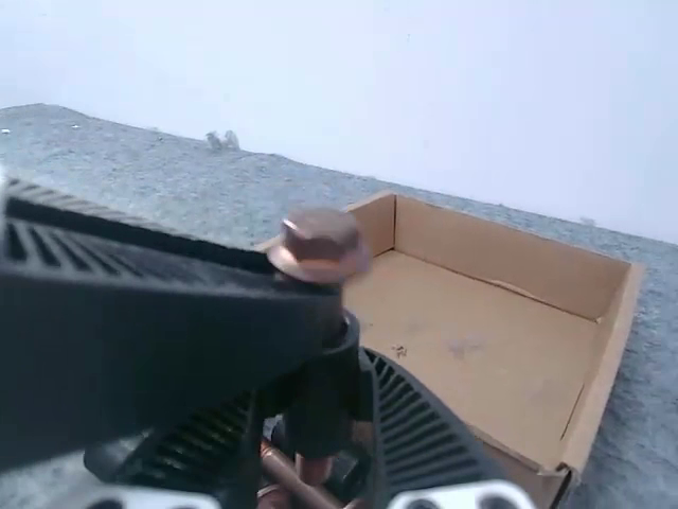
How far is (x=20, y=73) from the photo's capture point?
607mm

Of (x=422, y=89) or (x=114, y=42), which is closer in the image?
(x=422, y=89)

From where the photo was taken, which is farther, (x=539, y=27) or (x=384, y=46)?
(x=384, y=46)

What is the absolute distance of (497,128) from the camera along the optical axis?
15.28 inches

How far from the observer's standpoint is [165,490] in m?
0.074

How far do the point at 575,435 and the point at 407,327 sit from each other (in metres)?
0.113

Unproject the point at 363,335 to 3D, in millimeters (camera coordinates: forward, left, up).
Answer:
(243, -7, -41)

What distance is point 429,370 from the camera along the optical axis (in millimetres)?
223

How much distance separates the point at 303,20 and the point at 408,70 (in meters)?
0.106

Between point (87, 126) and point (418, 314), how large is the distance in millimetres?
464

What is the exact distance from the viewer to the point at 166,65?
19.78 inches

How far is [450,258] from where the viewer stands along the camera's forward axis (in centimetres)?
29.6

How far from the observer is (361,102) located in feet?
1.408

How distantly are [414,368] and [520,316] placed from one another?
0.076m

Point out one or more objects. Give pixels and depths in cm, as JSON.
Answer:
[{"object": "plain white wall", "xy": [424, 86], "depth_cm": 40.1}]

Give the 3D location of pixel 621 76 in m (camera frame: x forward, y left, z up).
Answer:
(0.338, -0.192, 0.126)

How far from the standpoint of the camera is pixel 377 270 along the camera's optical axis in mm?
296

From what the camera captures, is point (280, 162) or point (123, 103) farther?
point (123, 103)
